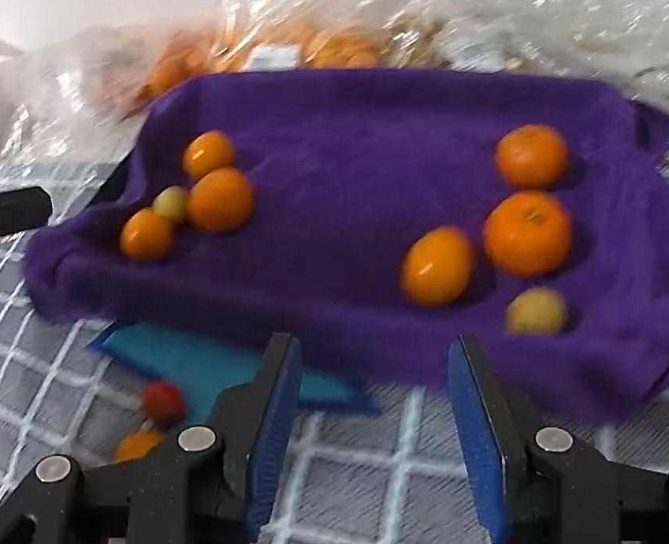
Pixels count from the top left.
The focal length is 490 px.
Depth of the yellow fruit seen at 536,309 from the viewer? 0.193 meters from the camera.
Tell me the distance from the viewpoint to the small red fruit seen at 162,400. It's about 0.217 meters away.
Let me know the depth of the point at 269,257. 0.276 meters, roughly.
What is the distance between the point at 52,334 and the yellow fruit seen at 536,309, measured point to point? About 0.280 meters apart.
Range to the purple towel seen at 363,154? That's 0.319 meters.
